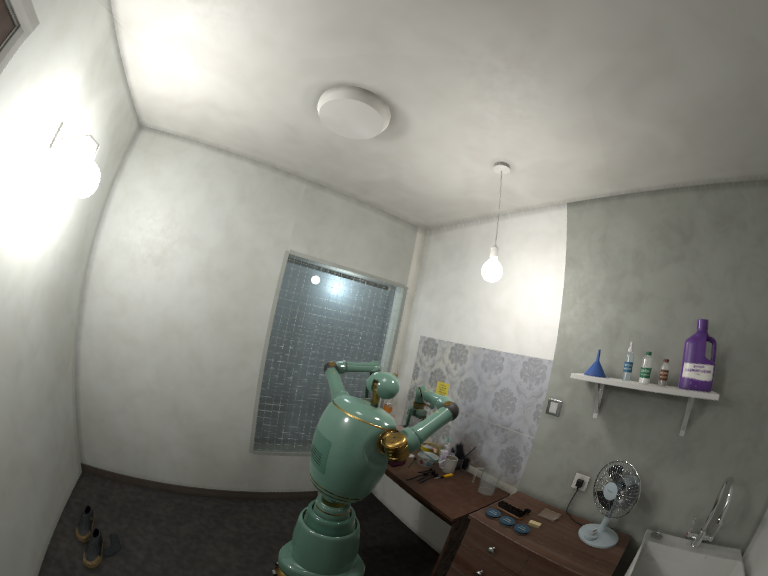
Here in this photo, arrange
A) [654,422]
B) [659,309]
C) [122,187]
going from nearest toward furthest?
[654,422] < [659,309] < [122,187]

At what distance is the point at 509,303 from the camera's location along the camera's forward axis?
1734mm

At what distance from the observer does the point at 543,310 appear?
1.52 metres

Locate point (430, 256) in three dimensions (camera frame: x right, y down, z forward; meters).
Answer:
(0.396, -0.269, 2.501)

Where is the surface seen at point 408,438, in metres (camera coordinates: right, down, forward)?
(0.098, 0.600, 1.078)

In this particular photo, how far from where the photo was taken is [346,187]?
2061 mm

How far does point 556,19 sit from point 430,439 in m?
2.39

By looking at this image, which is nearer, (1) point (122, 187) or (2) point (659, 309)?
(2) point (659, 309)

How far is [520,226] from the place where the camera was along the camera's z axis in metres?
1.78

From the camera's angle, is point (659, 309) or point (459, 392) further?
point (459, 392)

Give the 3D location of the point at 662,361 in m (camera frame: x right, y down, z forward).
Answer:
(1.253, 0.331, 0.888)

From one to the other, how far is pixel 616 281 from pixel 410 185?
135.7 cm

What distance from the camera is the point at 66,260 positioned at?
0.92m

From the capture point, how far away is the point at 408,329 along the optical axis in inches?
98.93

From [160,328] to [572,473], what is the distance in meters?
2.50

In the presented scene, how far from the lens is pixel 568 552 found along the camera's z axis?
0.68 metres

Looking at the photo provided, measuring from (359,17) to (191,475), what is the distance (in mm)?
2707

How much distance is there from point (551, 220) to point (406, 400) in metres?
1.73

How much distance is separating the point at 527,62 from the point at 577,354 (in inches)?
52.76

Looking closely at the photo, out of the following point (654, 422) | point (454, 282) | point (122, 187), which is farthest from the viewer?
point (454, 282)

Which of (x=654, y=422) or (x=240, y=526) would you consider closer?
(x=654, y=422)

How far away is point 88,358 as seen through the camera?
1.19 metres

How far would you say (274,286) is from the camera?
191.8cm
